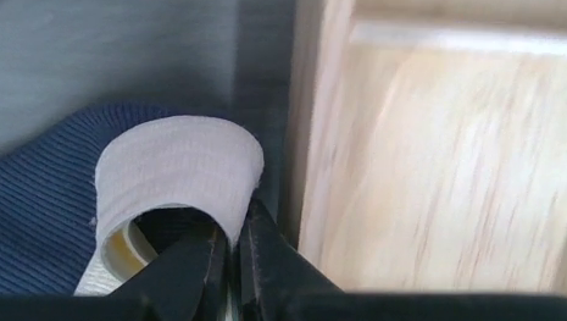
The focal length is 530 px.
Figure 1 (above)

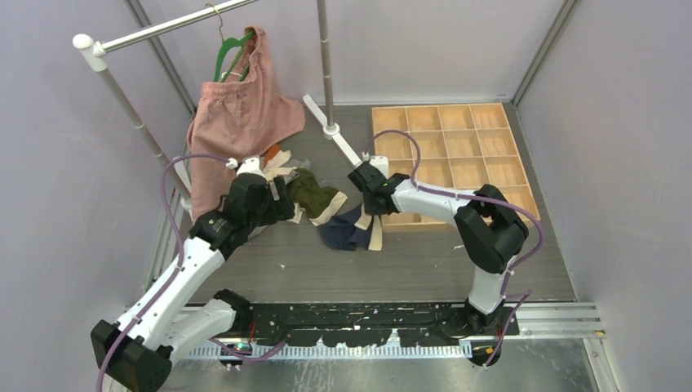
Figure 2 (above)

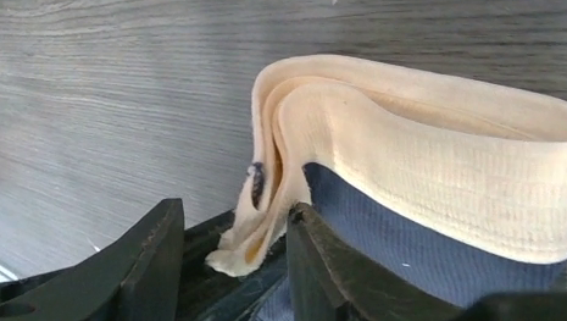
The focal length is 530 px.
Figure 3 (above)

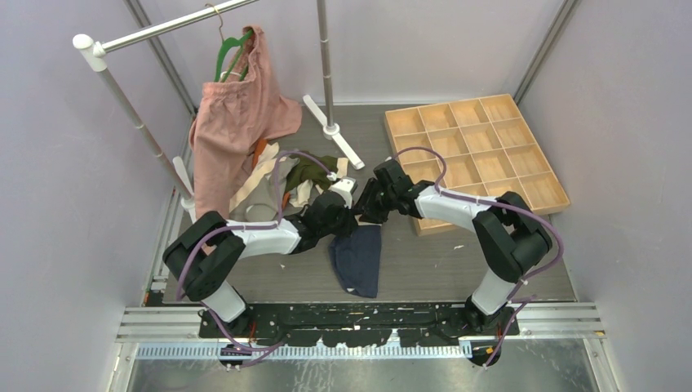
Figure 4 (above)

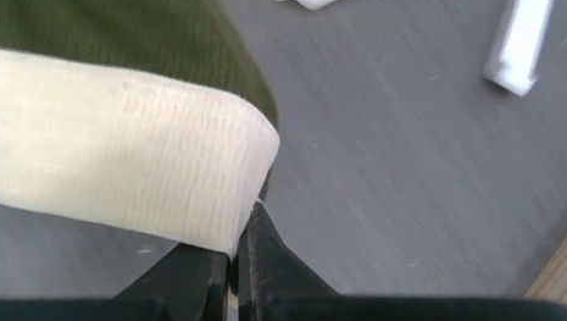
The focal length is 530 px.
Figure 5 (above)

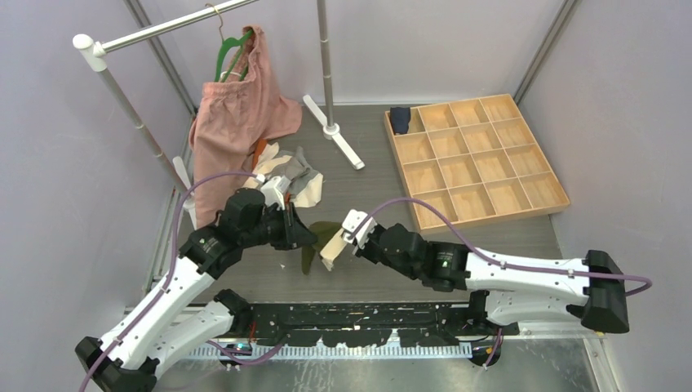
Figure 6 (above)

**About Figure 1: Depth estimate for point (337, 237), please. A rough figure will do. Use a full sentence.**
The distance from the camera to point (337, 237) is 177mm.

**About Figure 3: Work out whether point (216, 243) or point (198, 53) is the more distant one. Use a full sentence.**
Comparing point (216, 243) with point (198, 53), the object at greater depth is point (198, 53).

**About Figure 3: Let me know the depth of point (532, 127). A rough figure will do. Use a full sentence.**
The picture puts point (532, 127) at a depth of 122mm.

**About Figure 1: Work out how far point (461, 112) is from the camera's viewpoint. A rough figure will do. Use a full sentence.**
In camera coordinates, point (461, 112) has a depth of 167mm.

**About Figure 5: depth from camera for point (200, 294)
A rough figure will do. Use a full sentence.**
The scene depth at point (200, 294) is 81mm.

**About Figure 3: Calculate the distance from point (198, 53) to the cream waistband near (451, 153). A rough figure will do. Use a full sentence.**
The distance from point (198, 53) to the cream waistband near (451, 153) is 105mm.

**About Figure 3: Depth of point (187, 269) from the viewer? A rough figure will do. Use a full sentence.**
The camera sees point (187, 269) at a depth of 143mm.

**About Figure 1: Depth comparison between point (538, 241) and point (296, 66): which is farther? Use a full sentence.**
Given point (538, 241) and point (296, 66), the farther one from the lens is point (538, 241).

